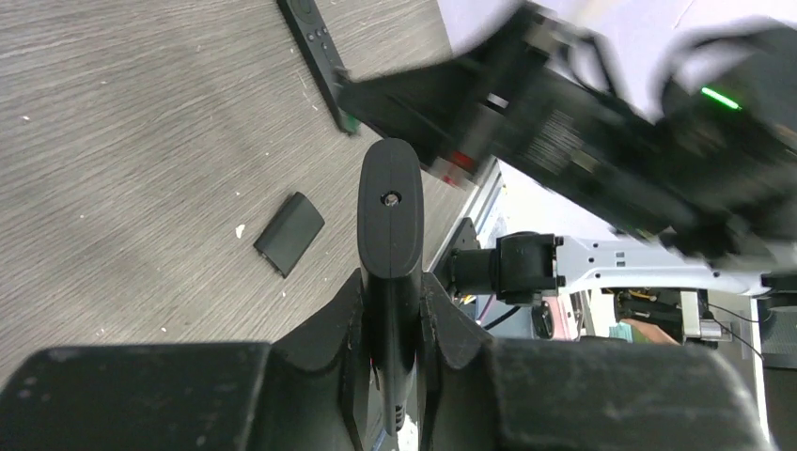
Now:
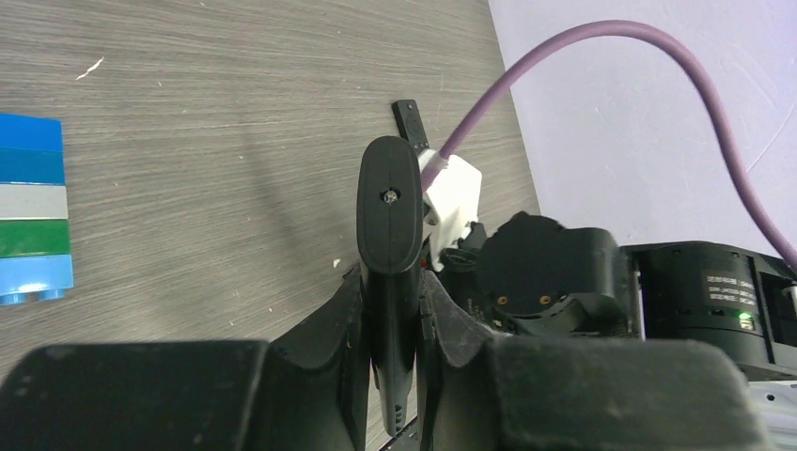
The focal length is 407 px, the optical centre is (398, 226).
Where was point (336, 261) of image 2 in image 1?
[240, 228]
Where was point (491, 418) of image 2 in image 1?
on the gripper
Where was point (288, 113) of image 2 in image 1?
[91, 17]
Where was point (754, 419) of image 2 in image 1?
on the gripper
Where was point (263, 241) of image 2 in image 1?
[119, 241]
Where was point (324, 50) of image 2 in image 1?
out of view
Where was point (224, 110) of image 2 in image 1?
out of view
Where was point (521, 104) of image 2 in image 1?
out of view
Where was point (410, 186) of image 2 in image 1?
moved
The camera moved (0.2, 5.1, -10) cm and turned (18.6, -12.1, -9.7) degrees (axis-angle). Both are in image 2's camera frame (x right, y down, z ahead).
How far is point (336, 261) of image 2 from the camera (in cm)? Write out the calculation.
Same point in image 1: (240, 228)
Lens distortion: small
Corrected for the turn = (240, 228) rotated by (-18.6, 12.1, 9.7) degrees = (319, 341)
Shift in y = 341 - 261 = 80 px
Pixels from centre = 341 - 226 = 115 px
Depth = (focal length × move down - pixels from centre × move ahead) / shift = (407 × 5.1 - 115 × (-10)) / 80 = (2075.7 - (-1150)) / 80 = 3225.7 / 80 = 40.3 cm
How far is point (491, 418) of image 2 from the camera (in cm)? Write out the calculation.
Same point in image 1: it moves with the camera, so can't triangulate
Estimated depth ≈ 3.5 cm
